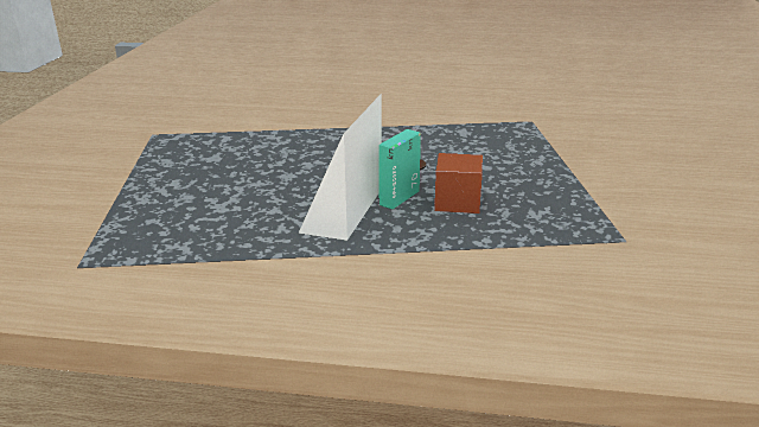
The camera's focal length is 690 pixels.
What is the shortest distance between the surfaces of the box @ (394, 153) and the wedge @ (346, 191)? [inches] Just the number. 0.3
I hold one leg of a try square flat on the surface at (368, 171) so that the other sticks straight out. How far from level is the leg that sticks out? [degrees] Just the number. 0
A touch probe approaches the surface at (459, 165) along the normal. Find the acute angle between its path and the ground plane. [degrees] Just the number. 90
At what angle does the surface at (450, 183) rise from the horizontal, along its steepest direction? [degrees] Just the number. 90
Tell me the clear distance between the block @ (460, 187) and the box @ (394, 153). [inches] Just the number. 0.6
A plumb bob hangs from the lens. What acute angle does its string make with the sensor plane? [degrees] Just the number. 28
